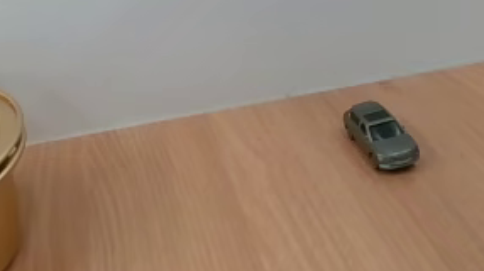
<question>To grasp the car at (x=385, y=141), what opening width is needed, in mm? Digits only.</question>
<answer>29</answer>
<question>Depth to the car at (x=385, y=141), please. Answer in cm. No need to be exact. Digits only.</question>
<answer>40</answer>
